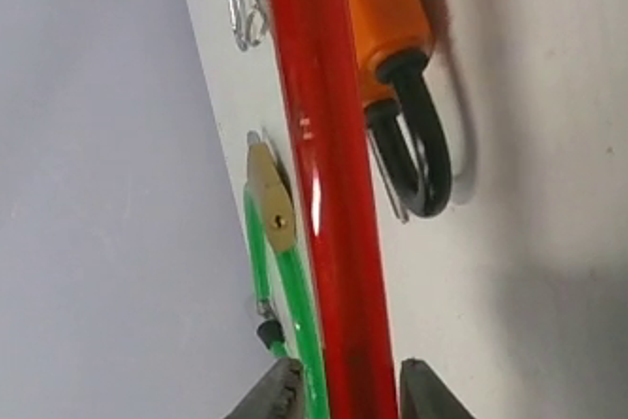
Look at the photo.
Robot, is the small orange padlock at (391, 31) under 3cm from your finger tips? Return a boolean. false
